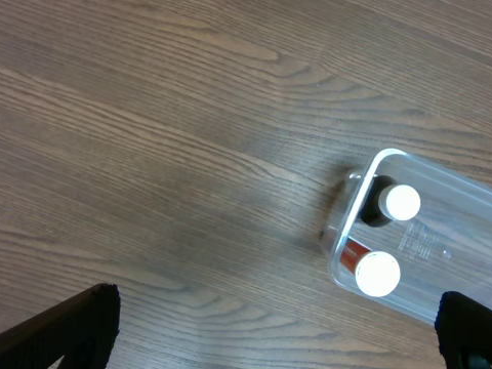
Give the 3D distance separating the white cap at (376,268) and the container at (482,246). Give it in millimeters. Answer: around 235 mm
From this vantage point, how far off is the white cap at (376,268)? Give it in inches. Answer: around 9.7 in
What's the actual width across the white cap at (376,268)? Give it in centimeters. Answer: around 3.4 cm
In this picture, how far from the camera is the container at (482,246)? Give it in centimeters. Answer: around 40.2 cm
